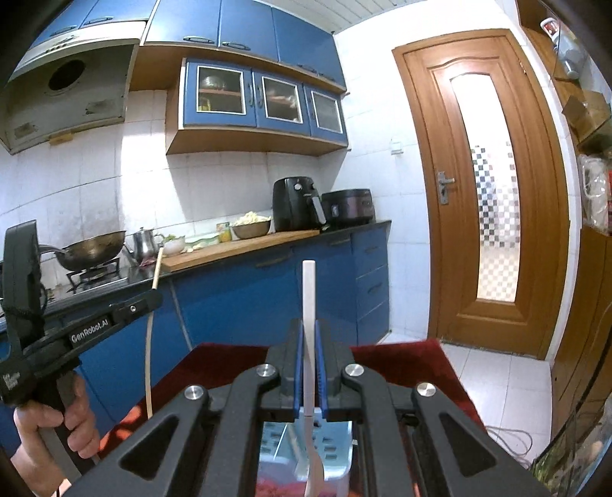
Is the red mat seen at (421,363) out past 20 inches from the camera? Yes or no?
no
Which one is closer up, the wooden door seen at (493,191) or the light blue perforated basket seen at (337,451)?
The light blue perforated basket is closest.
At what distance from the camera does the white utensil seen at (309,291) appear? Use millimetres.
The camera is 120 millimetres from the white utensil seen at (309,291).
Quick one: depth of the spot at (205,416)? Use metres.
That's 0.06 metres.
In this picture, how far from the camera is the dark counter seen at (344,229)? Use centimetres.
Maybe 108 centimetres.
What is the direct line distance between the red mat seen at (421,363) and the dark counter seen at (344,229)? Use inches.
About 31 inches.
